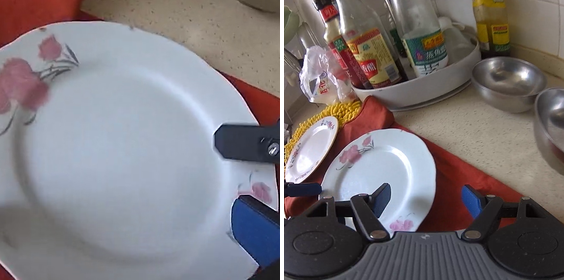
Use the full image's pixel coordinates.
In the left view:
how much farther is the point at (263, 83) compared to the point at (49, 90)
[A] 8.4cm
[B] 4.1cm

A

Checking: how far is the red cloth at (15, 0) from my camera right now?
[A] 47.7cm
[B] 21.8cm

B

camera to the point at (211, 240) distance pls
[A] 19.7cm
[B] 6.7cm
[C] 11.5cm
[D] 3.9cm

A

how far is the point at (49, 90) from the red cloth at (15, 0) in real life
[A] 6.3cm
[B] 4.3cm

A

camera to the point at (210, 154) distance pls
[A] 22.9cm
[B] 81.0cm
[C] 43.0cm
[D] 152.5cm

A

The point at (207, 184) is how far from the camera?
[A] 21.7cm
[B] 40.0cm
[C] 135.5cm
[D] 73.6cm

A

